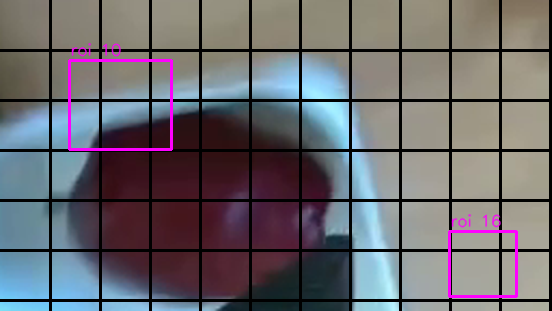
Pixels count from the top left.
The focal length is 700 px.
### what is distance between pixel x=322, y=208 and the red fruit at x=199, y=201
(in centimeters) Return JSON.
{"answer_cm": 3.8}

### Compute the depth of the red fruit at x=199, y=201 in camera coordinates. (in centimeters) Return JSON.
{"answer_cm": 21.9}

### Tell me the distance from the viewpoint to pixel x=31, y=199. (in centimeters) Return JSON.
{"answer_cm": 23.7}

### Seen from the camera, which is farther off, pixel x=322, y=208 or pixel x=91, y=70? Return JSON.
{"answer": "pixel x=91, y=70"}

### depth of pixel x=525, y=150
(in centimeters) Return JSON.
{"answer_cm": 26.5}

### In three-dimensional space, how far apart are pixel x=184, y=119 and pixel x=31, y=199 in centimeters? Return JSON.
{"answer_cm": 5.7}

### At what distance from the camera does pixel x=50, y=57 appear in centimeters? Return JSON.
{"answer_cm": 28.2}

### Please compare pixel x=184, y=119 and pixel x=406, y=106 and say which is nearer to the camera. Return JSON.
{"answer": "pixel x=184, y=119"}

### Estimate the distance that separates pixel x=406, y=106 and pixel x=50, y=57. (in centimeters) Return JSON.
{"answer_cm": 13.5}

